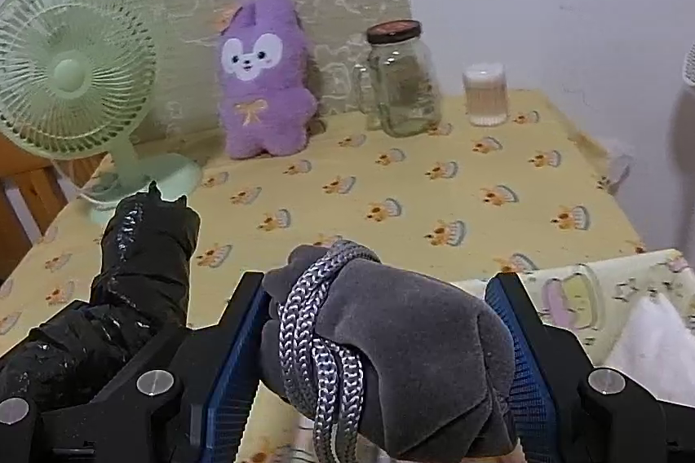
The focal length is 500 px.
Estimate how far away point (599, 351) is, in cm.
25.7
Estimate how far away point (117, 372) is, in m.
0.109
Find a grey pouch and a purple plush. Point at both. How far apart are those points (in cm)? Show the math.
Grey pouch: at (435, 352), depth ≈ 7.7 cm
Purple plush: at (267, 106), depth ≈ 64.6 cm
Offset across the image ≈ 18.5 cm
Depth offset = 64.6 - 7.7 = 56.9 cm
Straight-line distance = √(offset across the image² + depth offset²) = √(18.5² + 56.9²) = 59.8 cm
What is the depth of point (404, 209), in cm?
50.6
